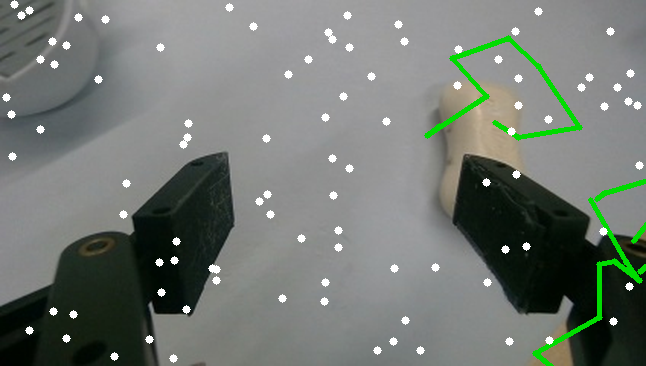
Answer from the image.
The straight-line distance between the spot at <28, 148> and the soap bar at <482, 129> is 9.9 inches.
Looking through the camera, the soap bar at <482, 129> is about 7.3 inches away.
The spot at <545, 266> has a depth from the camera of 2.9 inches.
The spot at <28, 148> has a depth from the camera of 7.1 inches.
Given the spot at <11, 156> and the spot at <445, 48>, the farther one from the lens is the spot at <445, 48>.
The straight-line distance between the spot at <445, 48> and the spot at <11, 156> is 11.1 inches.
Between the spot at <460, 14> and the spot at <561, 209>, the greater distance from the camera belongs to the spot at <460, 14>.
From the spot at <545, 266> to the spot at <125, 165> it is 7.7 inches.
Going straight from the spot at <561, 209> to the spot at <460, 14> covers 9.4 inches.
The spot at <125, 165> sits 7.2 inches from the camera.
